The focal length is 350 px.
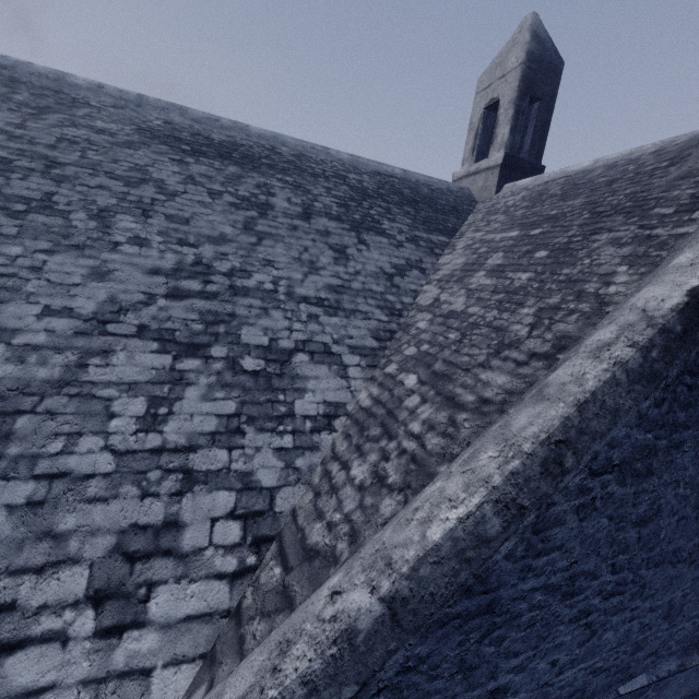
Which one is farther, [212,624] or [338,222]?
[338,222]

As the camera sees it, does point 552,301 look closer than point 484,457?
No

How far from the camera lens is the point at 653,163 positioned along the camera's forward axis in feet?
15.9

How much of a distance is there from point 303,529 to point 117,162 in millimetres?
5820

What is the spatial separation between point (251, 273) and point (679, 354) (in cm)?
450

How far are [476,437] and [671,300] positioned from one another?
1.71 m

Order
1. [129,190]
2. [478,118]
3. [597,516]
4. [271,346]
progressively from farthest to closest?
[478,118]
[129,190]
[271,346]
[597,516]

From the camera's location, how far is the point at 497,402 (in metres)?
2.96

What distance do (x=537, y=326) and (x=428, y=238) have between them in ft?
13.0

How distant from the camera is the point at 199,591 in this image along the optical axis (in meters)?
2.80

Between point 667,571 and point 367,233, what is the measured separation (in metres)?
5.77

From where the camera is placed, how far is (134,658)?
2480mm

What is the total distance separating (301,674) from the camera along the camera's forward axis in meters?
1.89

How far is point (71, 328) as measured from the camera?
3.60m

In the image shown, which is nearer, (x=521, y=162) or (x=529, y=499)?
(x=529, y=499)

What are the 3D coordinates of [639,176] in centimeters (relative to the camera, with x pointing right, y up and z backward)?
(394, 235, -475)

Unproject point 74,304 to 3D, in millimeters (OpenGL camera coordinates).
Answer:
(-2949, 487, -3752)

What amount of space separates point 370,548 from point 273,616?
3.31 ft

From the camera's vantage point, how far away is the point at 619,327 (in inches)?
102

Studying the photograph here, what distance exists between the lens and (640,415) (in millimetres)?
2410

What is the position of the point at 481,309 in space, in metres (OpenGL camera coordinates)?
(1.62, 0.49, -4.31)

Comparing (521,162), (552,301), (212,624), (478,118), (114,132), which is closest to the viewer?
(212,624)

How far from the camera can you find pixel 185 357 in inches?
151
